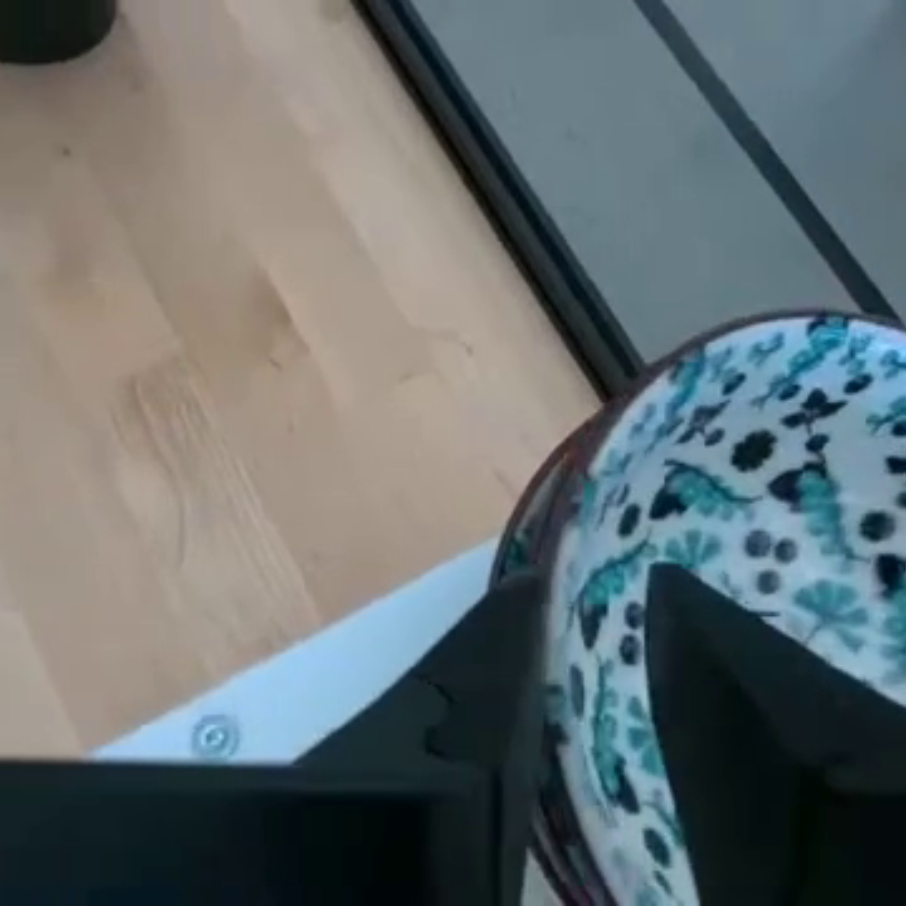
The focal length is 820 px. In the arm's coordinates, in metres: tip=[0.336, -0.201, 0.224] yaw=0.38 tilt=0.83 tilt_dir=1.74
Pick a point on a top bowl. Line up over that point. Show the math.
Top bowl: at (882, 527)
Spot straight below the gripper: (401, 753)
Error right in the picture ≈ 0.079 m
Error up in the picture ≈ 0.030 m
Picture right, in the arm's axes = (cos(yaw), sin(yaw)) = (cos(0.38), sin(0.38)) = (0.929, 0.371)
Picture up, in the arm's axes = (-sin(yaw), cos(yaw)) = (-0.371, 0.929)
Move = error right × picture right + error up × picture up = 0.079 × (0.929, 0.371) + 0.030 × (-0.371, 0.929) = (0.062, 0.057) m
Goal = tip + move = (0.336, -0.201) + (0.062, 0.057) = (0.398, -0.144) m
Length of the move = √(0.062² + 0.057²) = 0.084 m
Lined up before the move (within 0.02 m)? 0.084 ≥ 0.02, so no
